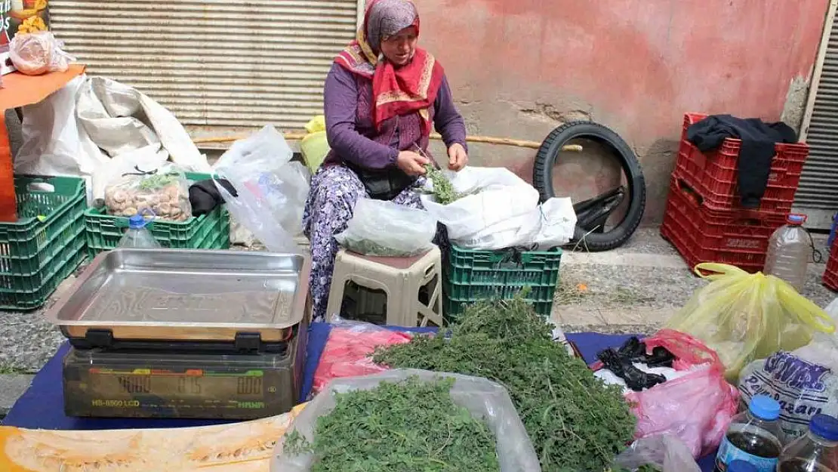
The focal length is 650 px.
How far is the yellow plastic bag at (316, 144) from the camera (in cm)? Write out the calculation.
Edge pixels: (309, 120), (317, 168)
Real size ≈ 31.4 cm
Apparent size = √((317 - 309)² + (168 - 120)²) = 49 px
Depth = focal length · real size / apparent size = 650 · 31.4 / 49 = 416.5 cm
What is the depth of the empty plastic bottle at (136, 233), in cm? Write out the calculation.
Edge pixels: (117, 246), (160, 246)
Real size ≈ 20.1 cm
Apparent size = 160 - 117 = 43 px
Depth = focal length · real size / apparent size = 650 · 20.1 / 43 = 303.8 cm
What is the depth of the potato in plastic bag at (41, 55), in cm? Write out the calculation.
Edge pixels: (9, 57), (74, 57)
Real size ≈ 34.9 cm
Apparent size = 74 - 9 = 65 px
Depth = focal length · real size / apparent size = 650 · 34.9 / 65 = 349.0 cm
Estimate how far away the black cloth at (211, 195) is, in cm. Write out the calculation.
Edge pixels: (189, 201), (234, 188)
Real size ≈ 25.7 cm
Apparent size = √((234 - 189)² + (201 - 188)²) = 47 px
Depth = focal length · real size / apparent size = 650 · 25.7 / 47 = 355.4 cm
